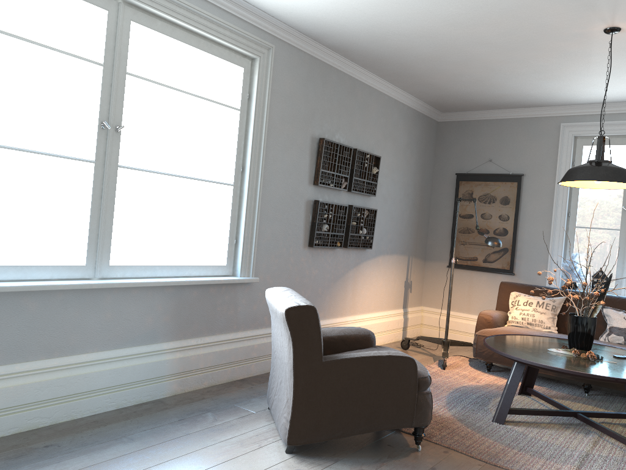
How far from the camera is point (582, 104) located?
567cm

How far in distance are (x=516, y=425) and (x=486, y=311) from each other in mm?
1715

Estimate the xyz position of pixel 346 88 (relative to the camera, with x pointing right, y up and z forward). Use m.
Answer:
(0.32, 1.33, 5.06)

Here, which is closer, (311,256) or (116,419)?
(116,419)

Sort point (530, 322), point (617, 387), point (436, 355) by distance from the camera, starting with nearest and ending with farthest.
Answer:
point (617, 387), point (530, 322), point (436, 355)

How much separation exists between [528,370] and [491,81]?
105 inches

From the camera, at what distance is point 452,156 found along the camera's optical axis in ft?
21.6

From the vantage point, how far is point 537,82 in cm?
508

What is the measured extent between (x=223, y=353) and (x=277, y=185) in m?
1.38

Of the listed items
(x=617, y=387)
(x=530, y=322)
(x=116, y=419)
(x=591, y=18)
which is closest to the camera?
(x=116, y=419)

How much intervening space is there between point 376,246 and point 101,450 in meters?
3.60

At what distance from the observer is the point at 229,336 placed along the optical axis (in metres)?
4.03

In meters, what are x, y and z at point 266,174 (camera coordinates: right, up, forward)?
(-0.36, 0.44, 4.25)

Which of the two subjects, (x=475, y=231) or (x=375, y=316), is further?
(x=475, y=231)

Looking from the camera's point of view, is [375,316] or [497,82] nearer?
[497,82]

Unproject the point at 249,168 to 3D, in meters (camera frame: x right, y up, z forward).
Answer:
(-0.48, 0.47, 4.07)

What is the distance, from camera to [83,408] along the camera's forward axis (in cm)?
309

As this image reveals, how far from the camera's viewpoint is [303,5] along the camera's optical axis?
380cm

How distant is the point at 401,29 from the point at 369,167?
5.14 ft

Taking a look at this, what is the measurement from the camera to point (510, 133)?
619 centimetres

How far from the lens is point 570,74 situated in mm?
4769

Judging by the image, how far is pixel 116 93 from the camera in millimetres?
3199

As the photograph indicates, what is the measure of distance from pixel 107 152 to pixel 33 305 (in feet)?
3.11
